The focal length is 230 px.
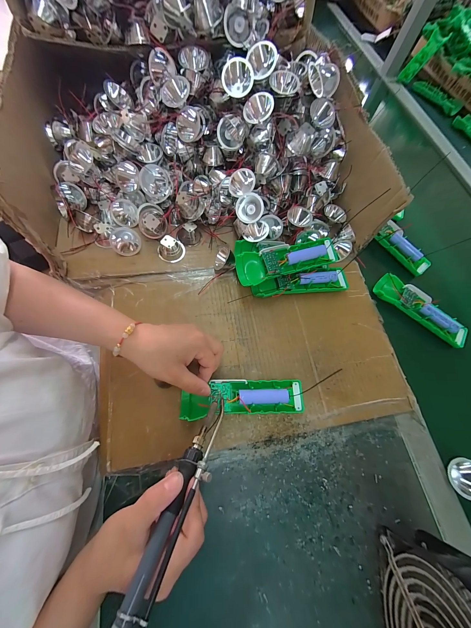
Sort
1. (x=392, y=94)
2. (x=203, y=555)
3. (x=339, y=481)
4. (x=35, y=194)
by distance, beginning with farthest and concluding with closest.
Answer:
1. (x=392, y=94)
2. (x=35, y=194)
3. (x=339, y=481)
4. (x=203, y=555)

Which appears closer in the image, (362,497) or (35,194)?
(362,497)

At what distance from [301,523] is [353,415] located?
14.2 centimetres

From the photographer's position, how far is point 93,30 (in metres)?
0.29

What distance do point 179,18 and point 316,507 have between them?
2.021 ft

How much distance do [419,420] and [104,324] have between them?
16.36 inches

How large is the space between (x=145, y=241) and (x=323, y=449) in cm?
40.4

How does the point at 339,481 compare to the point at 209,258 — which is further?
the point at 209,258

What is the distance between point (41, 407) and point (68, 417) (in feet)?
0.11

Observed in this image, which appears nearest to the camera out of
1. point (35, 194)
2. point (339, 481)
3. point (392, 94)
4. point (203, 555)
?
point (203, 555)

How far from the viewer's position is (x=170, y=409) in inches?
11.96

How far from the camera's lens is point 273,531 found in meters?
0.26

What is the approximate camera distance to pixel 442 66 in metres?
0.56

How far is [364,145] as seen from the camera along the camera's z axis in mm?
351

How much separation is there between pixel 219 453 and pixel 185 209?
355mm

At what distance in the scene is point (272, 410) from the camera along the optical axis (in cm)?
29.3

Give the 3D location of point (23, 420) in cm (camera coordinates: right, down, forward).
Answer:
(-17.5, 8.8, 18.7)

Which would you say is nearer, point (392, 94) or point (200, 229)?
point (200, 229)

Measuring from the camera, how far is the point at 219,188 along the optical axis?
0.36 metres

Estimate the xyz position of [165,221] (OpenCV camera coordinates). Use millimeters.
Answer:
(-113, -147, 364)

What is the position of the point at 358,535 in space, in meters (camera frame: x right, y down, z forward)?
(0.143, 0.256, 0.264)

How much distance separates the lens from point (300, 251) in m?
0.34

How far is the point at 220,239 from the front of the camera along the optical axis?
401 millimetres
